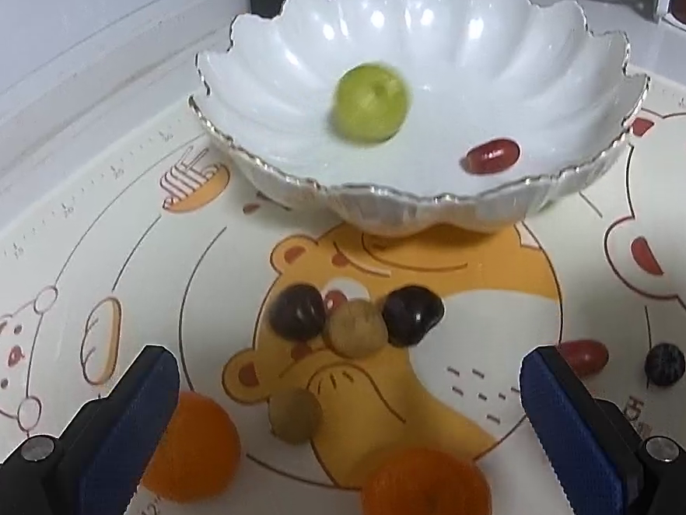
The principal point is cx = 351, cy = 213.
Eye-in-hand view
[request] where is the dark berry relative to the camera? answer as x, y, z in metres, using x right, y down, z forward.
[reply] (0.142, 0.064, 0.174)
